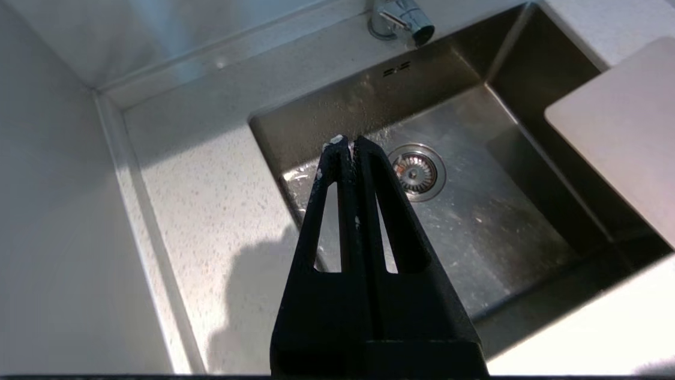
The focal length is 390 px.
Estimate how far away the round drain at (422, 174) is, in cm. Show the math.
Real size: about 11.5 cm
Edges: (407, 144), (433, 196)
Size in the image = sqrt((433 - 407)^2 + (196 - 144)^2) = 58 px
Depth = focal length * real size / size in the image = 390 * 11.5 / 58 = 77.3 cm
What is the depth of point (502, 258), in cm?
68.7
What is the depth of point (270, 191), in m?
0.52
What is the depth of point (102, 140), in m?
0.47
